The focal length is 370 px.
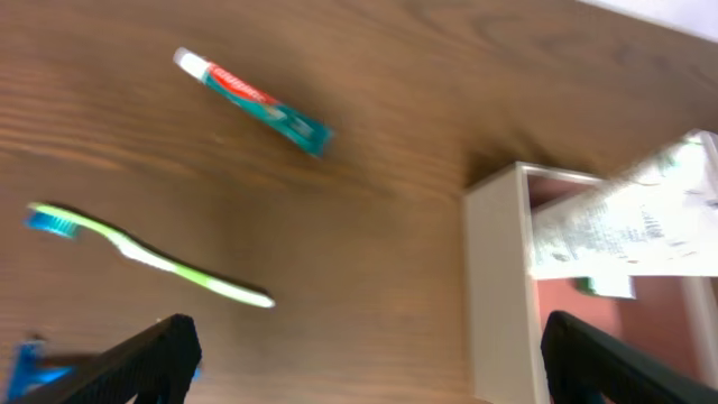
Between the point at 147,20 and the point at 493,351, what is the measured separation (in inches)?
17.07

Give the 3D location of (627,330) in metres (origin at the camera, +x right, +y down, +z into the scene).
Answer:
(0.283, 0.136, 0.384)

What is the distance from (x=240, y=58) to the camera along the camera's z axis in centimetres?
35.9

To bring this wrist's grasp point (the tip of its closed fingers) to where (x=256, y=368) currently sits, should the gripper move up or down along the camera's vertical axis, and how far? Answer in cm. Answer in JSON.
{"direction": "down", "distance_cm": 9.7}

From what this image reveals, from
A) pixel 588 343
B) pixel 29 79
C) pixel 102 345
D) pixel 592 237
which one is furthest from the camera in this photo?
pixel 29 79

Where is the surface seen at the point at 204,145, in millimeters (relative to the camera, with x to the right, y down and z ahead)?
(-140, -51, 324)

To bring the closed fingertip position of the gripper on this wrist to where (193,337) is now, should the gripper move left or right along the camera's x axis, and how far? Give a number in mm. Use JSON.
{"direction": "left", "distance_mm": 43}

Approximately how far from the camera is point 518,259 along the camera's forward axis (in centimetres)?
28.5

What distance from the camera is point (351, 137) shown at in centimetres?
36.9

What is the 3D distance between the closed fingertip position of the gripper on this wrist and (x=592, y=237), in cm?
21.1

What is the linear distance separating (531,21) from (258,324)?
0.517 metres

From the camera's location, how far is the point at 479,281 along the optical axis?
13.23 inches

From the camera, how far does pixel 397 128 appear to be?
0.388 meters

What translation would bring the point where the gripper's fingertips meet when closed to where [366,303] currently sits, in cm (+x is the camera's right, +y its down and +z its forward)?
(0.5, 5.6, 23.0)

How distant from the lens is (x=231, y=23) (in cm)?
36.7

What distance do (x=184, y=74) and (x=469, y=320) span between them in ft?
1.161

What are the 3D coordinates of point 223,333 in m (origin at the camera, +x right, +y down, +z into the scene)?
(-0.109, 0.103, 0.286)

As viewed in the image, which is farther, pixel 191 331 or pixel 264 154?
pixel 264 154

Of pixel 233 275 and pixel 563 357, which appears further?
pixel 233 275

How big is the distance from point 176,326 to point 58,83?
13.00 inches

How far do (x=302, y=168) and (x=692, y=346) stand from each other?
1.284ft

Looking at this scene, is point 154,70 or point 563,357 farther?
point 154,70

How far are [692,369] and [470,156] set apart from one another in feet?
0.918

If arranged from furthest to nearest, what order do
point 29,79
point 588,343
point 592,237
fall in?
1. point 29,79
2. point 592,237
3. point 588,343

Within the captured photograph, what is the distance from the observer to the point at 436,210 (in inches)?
14.69

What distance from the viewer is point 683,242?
200 mm

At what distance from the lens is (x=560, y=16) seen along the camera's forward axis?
524mm
